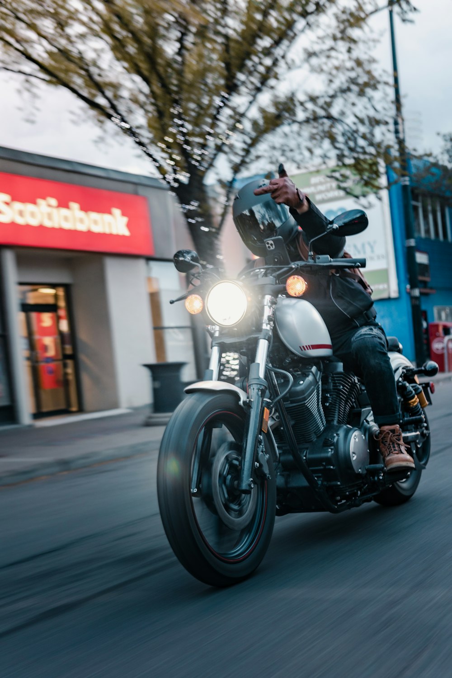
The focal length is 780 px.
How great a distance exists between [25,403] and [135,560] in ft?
31.4

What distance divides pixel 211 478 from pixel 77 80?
10.1 metres

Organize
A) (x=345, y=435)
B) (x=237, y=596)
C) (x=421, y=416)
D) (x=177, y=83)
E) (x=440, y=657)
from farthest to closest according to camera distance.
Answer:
(x=177, y=83)
(x=421, y=416)
(x=345, y=435)
(x=237, y=596)
(x=440, y=657)

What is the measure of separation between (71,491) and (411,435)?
3.48 metres

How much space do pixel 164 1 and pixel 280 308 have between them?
5.97 meters

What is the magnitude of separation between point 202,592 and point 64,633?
60cm

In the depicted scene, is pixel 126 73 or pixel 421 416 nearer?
pixel 421 416

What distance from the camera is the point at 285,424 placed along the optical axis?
3594 millimetres

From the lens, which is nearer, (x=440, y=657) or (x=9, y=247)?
(x=440, y=657)

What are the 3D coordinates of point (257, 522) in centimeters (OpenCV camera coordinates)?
(14, 79, 337)

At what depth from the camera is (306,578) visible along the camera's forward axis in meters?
3.30

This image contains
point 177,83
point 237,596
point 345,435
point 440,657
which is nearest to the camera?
point 440,657

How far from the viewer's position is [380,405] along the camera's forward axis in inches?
159

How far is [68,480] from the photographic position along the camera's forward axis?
7543 millimetres

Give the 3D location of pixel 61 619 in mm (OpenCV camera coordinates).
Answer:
(-646, 1105, 3080)

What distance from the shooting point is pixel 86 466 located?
8.55 meters

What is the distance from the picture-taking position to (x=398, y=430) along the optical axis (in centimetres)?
406

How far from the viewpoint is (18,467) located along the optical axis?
8047 mm

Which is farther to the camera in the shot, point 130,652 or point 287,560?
point 287,560

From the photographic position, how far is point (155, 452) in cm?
937

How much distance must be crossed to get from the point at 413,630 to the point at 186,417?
1118 mm

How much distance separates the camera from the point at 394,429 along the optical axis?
4.04 metres

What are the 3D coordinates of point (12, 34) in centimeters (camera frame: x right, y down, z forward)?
(-304, -434, 1114)
